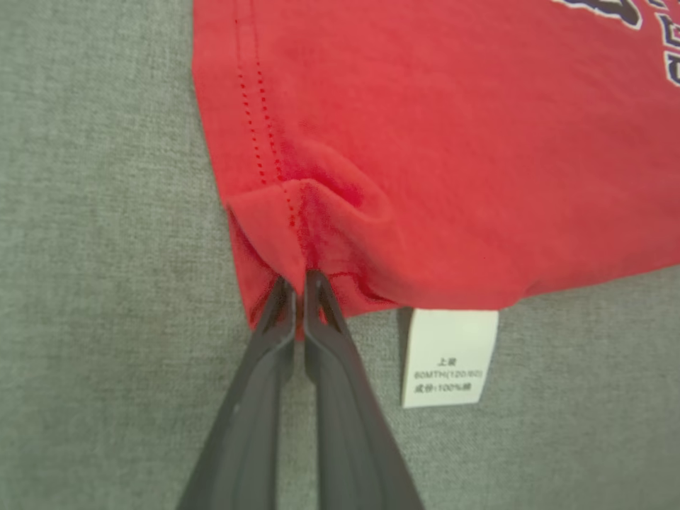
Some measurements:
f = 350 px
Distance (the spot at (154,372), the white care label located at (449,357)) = 8.0 centimeters
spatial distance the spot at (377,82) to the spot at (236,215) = 6.3 centimeters
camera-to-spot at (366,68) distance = 10.9 centimeters
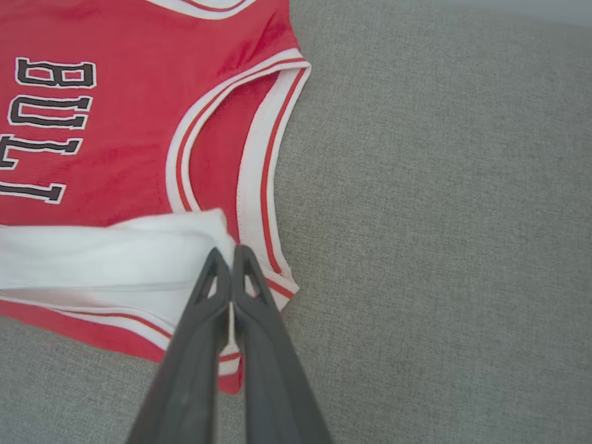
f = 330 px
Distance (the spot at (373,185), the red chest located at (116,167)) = 15.3 centimeters
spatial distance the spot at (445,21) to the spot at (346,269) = 21.9 centimeters
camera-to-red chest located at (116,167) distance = 18.4 centimeters
